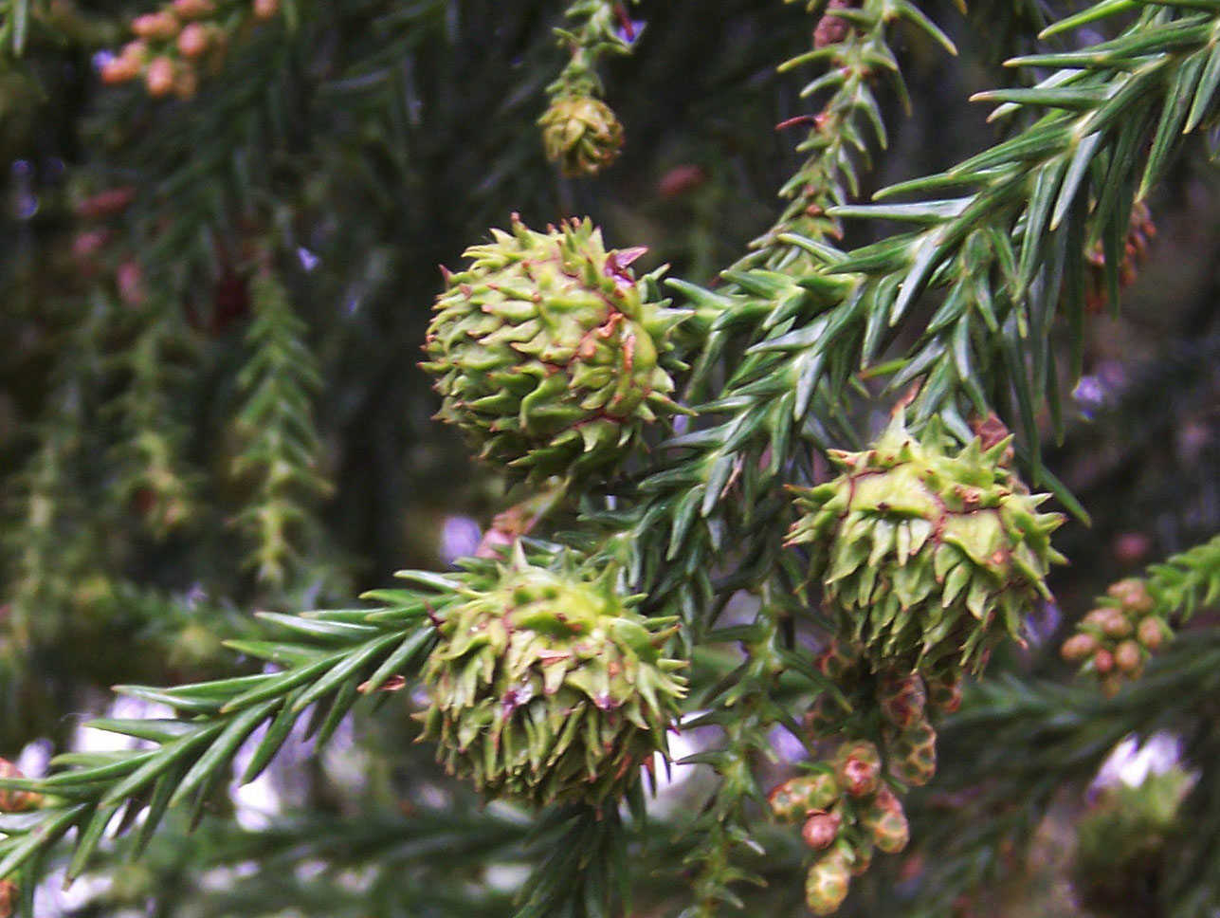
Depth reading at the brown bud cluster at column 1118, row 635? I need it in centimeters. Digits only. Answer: 15.2
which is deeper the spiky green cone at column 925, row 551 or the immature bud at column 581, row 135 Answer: immature bud
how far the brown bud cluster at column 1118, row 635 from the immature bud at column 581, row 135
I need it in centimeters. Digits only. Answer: 6.4
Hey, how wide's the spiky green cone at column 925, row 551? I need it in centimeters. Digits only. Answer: 1.9
